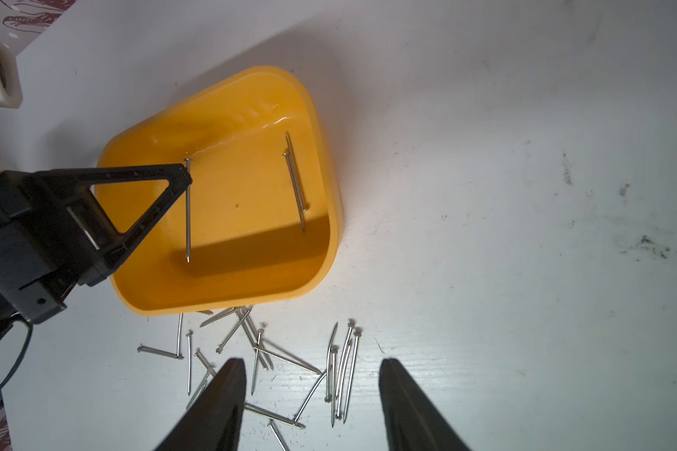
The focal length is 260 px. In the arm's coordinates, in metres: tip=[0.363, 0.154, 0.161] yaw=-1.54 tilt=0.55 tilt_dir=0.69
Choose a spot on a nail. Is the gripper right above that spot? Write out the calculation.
Nail: at (358, 332)
Spot straight below the gripper: (372, 277)
Error right in the image ≈ -0.012 m
Error up in the image ≈ -0.049 m
Image right, in the arm's axes = (cos(yaw), sin(yaw)) = (cos(-1.54), sin(-1.54)) = (0.031, -1.000)
Image up, in the arm's axes = (-sin(yaw), cos(yaw)) = (1.000, 0.031)
Move = error right * image right + error up * image up = -0.012 * (0.031, -1.000) + (-0.049) * (1.000, 0.031) = (-0.049, 0.010) m
New position = tip + move = (0.363, 0.154) + (-0.049, 0.010) = (0.314, 0.164) m
Distance to move = sqrt((-0.049)^2 + 0.010^2) = 0.050 m
Lined up (within 0.02 m)? 0.050 >= 0.02, so no
